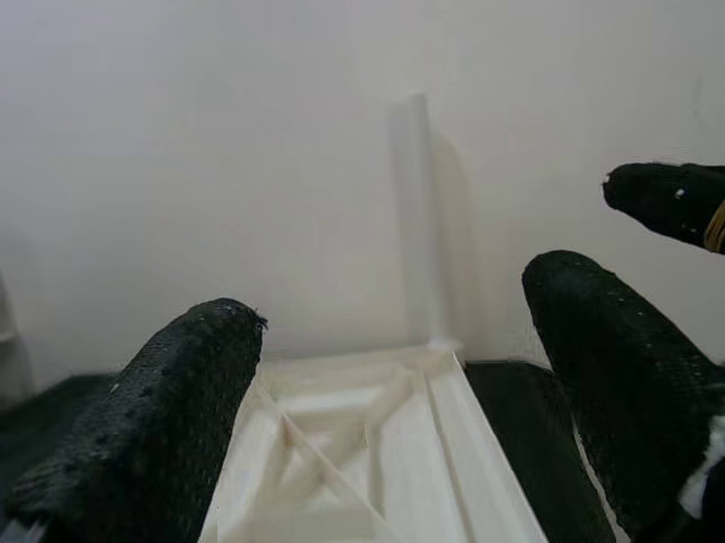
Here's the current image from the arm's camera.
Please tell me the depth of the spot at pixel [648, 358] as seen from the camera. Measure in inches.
about 2.6in
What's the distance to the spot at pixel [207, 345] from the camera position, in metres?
about 0.078m
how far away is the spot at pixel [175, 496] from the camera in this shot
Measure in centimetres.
about 6.4cm
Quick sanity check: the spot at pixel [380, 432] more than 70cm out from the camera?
no
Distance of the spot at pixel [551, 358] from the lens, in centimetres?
about 9.3cm
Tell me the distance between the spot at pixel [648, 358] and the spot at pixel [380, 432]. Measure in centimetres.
about 52.0cm
